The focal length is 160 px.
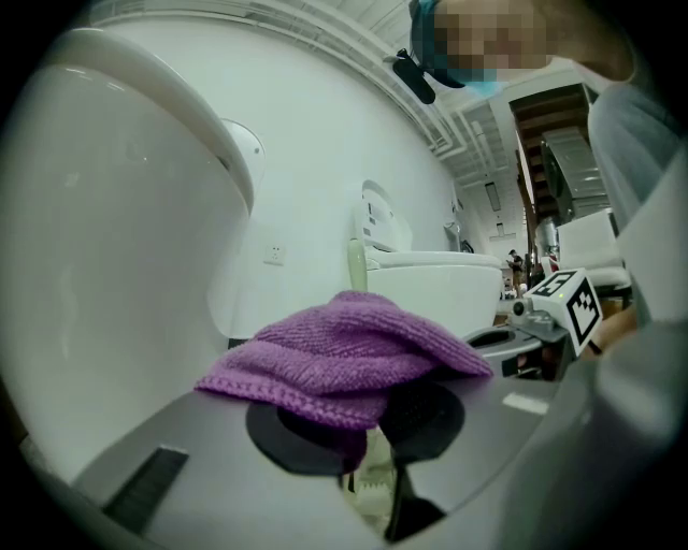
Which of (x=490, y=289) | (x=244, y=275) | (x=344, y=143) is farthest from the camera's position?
(x=344, y=143)

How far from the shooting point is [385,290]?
0.57 m

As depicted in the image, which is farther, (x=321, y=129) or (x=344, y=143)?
(x=344, y=143)

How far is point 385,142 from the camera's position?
123.6cm

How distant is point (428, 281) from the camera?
471 mm

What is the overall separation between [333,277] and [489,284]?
0.66 m

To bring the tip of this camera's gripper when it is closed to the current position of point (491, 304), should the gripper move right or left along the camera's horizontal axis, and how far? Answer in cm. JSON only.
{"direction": "right", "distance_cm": 44.1}

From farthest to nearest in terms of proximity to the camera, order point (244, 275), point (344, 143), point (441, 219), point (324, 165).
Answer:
point (441, 219) → point (344, 143) → point (324, 165) → point (244, 275)

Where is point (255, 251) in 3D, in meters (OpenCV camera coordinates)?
(-0.369, -0.089, 0.621)

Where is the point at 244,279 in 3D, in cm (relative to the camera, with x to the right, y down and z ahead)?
(-40.0, 2.6, 59.2)

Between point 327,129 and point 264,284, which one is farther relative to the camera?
point 327,129

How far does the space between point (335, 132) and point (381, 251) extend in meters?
0.95

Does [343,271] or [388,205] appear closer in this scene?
[343,271]

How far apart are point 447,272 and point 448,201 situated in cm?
230.9

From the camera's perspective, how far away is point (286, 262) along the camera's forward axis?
0.70 meters

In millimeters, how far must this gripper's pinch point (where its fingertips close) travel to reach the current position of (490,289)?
514

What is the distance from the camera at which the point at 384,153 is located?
1.20 m

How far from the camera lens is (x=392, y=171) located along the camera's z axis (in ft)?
4.07

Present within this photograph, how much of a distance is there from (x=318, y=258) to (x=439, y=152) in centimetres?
262.2

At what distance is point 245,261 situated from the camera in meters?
0.60

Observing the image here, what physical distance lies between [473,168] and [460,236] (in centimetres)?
176.3

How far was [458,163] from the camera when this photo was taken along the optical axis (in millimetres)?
2154

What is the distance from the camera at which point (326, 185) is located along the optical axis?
0.84 m

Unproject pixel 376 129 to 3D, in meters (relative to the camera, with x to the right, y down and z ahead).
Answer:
(0.298, -1.325, 1.187)

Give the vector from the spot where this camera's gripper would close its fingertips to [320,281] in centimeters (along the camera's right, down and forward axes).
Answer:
(-12.3, -1.1, 67.8)

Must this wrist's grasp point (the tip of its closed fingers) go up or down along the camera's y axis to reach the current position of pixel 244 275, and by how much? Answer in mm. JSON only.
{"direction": "up", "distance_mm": 44}

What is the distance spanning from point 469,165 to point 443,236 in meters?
1.77
